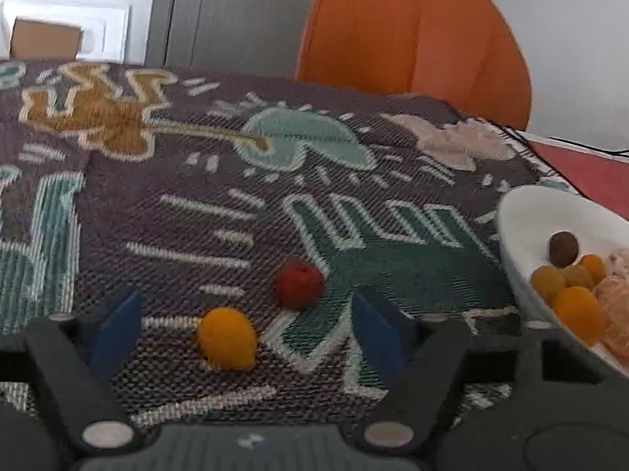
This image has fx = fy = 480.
If the image were cropped to keep only x < width / 2, would the part of the plate at (531, 214) be cut out?

yes

Reading the image from right to left, which do you come to first, the small orange fruit at (577, 307) or the small red fruit at (299, 284)?

the small orange fruit

Which has fewer pixel columns between it and the image's right edge: the small red fruit at (299, 284) or the small orange fruit at (577, 307)?

the small orange fruit

